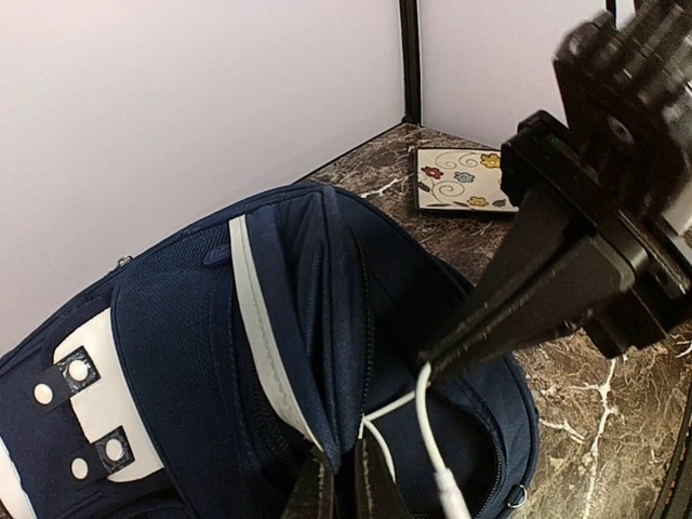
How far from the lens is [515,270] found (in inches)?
4.49

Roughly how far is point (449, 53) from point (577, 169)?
2.547 ft

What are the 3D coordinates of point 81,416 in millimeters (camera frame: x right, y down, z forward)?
(-167, 102, 188)

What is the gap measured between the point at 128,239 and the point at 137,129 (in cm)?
17.1

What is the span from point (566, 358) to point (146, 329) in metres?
0.404

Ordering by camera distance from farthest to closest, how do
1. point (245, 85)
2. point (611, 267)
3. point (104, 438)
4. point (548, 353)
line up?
point (245, 85), point (548, 353), point (104, 438), point (611, 267)

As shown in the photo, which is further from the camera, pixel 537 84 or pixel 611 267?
pixel 537 84

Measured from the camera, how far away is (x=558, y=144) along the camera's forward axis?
117mm

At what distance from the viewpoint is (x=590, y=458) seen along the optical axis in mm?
264

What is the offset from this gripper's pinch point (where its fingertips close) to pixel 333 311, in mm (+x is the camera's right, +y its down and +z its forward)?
(-3, -40, 11)

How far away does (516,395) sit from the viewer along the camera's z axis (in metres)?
0.156

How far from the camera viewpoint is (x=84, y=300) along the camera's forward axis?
8.48 inches

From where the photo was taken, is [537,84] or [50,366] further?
[537,84]

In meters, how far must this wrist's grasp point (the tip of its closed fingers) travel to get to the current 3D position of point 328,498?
0.026

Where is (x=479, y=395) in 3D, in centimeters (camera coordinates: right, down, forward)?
(6.5, 6.1, 15.3)

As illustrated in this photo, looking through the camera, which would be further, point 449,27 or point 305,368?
point 449,27

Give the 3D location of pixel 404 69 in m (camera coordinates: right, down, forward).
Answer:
(0.165, -0.463, 0.806)

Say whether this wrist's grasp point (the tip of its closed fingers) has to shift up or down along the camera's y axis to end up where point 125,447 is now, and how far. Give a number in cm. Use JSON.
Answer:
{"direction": "down", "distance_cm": 6.0}

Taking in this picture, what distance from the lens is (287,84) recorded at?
61.0 cm

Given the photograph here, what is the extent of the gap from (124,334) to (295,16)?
0.606 m

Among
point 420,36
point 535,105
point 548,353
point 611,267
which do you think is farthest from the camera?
point 420,36

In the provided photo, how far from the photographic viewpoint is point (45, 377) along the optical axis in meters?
0.191

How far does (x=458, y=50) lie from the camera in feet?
2.313

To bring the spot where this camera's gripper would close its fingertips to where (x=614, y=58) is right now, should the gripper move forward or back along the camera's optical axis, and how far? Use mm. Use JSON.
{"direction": "back", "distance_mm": 45}

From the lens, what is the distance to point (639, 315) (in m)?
0.110

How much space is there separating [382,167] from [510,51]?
1.228ft

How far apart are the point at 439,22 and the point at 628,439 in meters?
0.838
